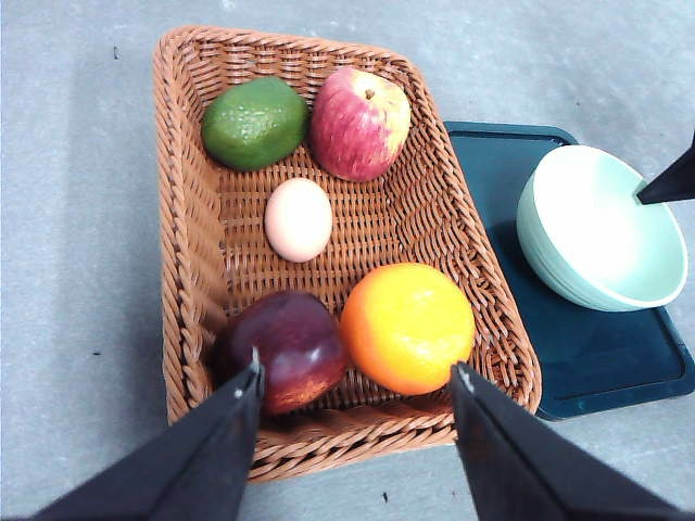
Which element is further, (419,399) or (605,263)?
(605,263)

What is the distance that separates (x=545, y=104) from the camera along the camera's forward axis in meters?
0.54

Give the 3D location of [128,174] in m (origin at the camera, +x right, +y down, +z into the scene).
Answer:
(-0.163, -0.060, 0.347)

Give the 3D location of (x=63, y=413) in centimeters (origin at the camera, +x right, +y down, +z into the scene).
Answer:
(-15.8, 8.1, 26.3)

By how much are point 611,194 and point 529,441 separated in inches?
15.38

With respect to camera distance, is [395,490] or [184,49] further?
[184,49]

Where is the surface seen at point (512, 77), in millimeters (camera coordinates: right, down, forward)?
(165, -200, 545)

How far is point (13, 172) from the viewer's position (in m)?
0.33

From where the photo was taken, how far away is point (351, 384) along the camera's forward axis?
0.30 m

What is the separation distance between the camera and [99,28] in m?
0.41

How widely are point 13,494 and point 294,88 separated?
1.025 feet

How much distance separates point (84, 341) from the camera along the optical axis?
0.28m

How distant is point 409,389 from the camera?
273mm

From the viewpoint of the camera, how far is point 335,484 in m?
0.28

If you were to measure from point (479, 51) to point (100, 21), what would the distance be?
1.240 feet

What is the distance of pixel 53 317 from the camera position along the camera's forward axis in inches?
11.26

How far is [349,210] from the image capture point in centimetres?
37.2

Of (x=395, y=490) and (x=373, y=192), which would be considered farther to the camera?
(x=373, y=192)

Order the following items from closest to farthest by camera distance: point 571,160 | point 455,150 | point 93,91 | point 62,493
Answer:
point 62,493
point 93,91
point 571,160
point 455,150

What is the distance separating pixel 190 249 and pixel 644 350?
1.150 ft

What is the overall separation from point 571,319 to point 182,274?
11.57 inches

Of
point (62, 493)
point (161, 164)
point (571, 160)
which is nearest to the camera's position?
point (62, 493)

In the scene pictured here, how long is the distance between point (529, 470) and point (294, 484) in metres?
0.23
